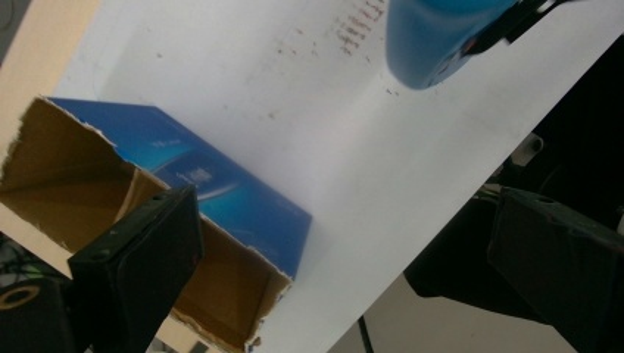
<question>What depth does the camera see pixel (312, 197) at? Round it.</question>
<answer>41 centimeters</answer>
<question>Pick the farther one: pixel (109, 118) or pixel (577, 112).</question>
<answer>Pixel (577, 112)</answer>
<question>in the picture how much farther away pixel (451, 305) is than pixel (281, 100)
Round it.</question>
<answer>76 centimeters</answer>
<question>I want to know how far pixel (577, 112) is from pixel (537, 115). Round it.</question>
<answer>21 centimeters</answer>
